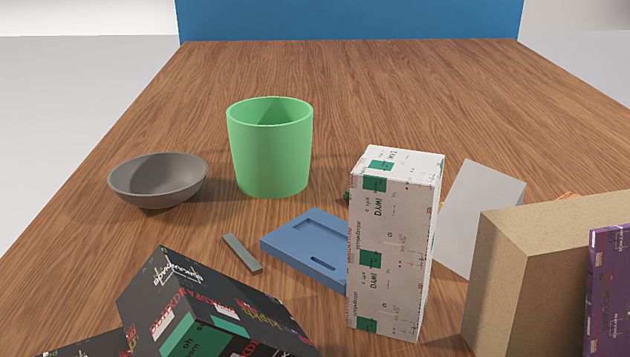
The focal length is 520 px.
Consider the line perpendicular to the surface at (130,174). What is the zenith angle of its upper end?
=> around 56°
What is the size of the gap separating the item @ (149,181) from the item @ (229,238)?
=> around 6.4cm
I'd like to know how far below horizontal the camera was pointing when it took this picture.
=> around 28°
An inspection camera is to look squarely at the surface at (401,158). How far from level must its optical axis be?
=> around 90°
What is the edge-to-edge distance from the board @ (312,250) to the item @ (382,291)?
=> around 0.5cm
